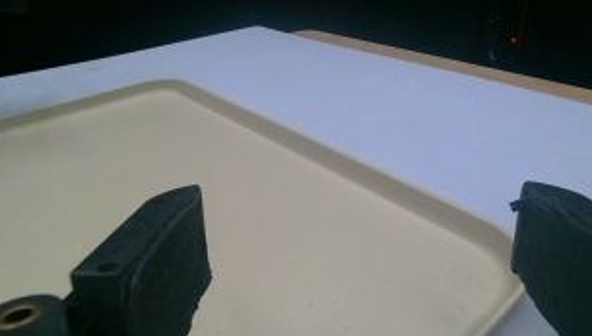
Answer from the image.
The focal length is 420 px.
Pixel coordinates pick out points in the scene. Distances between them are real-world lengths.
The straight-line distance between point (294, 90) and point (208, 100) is 3 inches.
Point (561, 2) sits 62 inches from the camera.
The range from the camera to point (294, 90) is 16 inches.
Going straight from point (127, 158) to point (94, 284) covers 10 inches.
